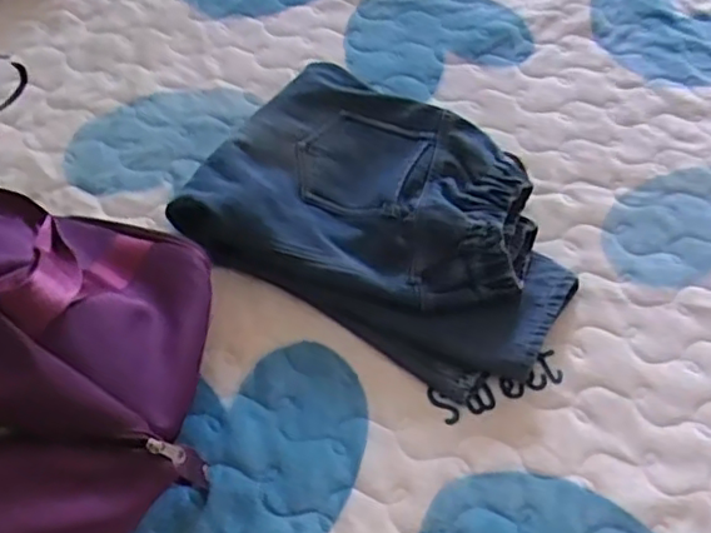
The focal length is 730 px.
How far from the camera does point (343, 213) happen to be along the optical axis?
0.759 metres

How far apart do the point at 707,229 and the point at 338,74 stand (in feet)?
1.489

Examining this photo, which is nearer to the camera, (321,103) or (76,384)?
(76,384)

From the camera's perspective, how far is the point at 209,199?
27.59 inches

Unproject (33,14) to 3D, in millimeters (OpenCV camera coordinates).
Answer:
(-406, -317, 919)

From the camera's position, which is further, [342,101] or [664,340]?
[342,101]

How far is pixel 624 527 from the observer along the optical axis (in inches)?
24.47

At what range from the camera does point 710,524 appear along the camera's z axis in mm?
631

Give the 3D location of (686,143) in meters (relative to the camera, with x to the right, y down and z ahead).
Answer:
(0.404, -0.150, 0.891)

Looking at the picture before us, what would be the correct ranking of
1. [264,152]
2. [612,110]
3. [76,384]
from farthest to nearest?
[612,110] → [264,152] → [76,384]

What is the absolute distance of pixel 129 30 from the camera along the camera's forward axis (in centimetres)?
91.7

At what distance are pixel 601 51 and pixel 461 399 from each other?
563 mm

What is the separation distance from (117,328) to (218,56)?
46.0 centimetres

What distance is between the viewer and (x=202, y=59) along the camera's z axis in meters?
0.907

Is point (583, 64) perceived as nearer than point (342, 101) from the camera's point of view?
No

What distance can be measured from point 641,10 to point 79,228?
81.8 centimetres

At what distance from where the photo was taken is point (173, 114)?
0.850 m

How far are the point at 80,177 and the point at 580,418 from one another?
56.6cm

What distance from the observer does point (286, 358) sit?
68.6 cm

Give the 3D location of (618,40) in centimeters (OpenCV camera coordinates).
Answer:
(35.8, -30.7, 99.3)

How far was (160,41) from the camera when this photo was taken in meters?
0.914

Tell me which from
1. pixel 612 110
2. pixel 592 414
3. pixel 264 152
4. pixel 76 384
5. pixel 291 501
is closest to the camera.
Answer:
pixel 76 384

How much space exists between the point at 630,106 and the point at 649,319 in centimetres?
31.4
